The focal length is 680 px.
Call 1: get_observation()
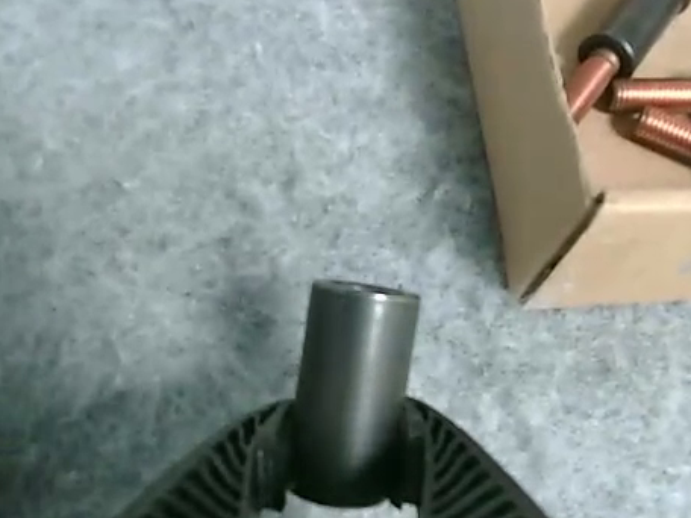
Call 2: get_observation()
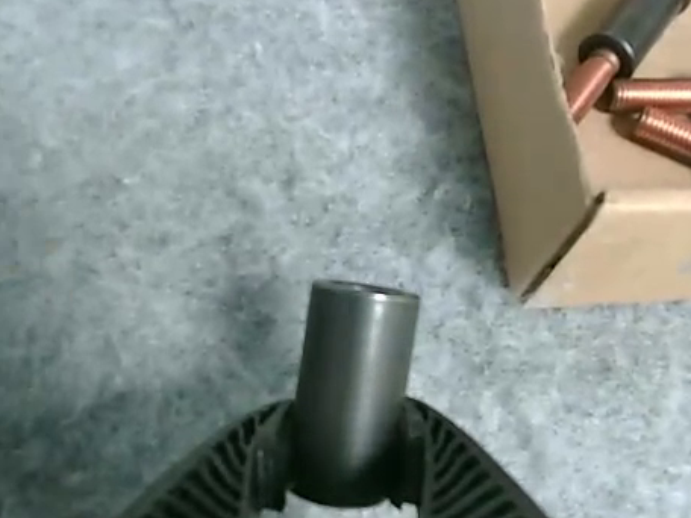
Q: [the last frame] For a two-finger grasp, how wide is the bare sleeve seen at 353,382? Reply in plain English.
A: The real width of the bare sleeve seen at 353,382 is roughly 1.8 cm.
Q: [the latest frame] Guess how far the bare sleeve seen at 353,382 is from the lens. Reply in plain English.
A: The camera sees the bare sleeve seen at 353,382 at a depth of 11.4 cm.
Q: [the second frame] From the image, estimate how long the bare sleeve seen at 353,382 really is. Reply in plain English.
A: Physically, the bare sleeve seen at 353,382 is about 3.8 cm in length.
